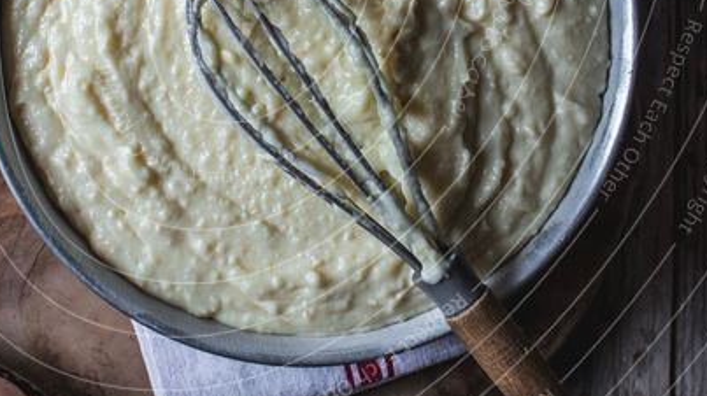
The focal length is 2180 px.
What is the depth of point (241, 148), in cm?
85.7
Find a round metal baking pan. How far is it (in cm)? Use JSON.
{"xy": [32, 177], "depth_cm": 87.4}
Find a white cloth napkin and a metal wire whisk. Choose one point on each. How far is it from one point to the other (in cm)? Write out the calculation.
White cloth napkin: pixel (257, 389), depth ≈ 90.2 cm
Metal wire whisk: pixel (397, 211), depth ≈ 83.7 cm
Gap in the image plane ≈ 9.6 cm
Depth gap = 90.2 - 83.7 = 6.5 cm
Total distance = sqrt(gap in the image plane^2 + depth gap^2) = sqrt(9.6^2 + 6.5^2) = 11.6 cm
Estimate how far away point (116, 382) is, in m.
0.926
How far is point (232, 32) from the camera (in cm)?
83.5
